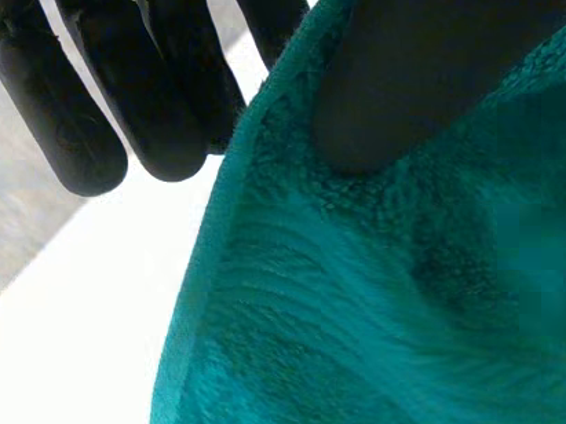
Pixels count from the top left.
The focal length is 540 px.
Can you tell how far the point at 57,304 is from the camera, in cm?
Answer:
53.0 cm
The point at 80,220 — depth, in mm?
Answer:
645 mm
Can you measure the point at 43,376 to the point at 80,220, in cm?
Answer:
23.9 cm
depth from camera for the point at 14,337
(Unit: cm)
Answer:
54.0 cm
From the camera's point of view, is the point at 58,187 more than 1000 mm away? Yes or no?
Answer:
No
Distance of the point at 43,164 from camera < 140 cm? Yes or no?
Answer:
Yes
